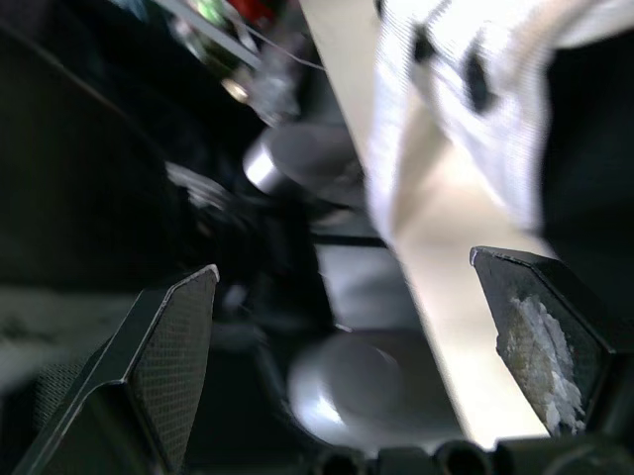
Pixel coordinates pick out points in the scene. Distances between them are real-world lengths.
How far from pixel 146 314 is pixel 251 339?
0.836 feet

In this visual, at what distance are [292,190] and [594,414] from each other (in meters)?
0.35

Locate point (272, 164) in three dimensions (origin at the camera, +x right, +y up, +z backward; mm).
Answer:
(-46, 75, -388)

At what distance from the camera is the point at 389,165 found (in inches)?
7.39

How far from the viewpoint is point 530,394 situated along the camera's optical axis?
0.08 m

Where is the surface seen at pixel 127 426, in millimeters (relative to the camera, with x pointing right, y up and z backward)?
(-31, -30, -61)

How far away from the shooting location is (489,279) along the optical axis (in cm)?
9.4

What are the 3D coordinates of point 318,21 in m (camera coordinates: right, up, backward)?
(0.000, 0.143, -0.251)

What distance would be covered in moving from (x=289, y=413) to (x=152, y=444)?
0.865 feet

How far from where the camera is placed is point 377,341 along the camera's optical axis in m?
0.31

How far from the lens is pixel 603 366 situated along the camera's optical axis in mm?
59

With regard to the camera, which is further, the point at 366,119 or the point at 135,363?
the point at 366,119

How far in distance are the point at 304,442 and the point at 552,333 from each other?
10.88 inches

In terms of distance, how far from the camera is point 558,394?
69 millimetres

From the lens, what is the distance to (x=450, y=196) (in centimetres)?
17.2

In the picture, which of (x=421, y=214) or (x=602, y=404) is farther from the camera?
(x=421, y=214)

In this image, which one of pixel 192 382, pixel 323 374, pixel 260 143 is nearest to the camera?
pixel 192 382

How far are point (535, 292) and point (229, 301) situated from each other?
0.27 meters

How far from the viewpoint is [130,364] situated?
6.1 centimetres

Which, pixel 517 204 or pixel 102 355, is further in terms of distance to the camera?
pixel 517 204

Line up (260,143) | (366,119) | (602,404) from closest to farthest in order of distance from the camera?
(602,404) < (366,119) < (260,143)

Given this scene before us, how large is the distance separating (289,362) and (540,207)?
0.772 feet

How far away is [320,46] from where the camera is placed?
0.804 feet
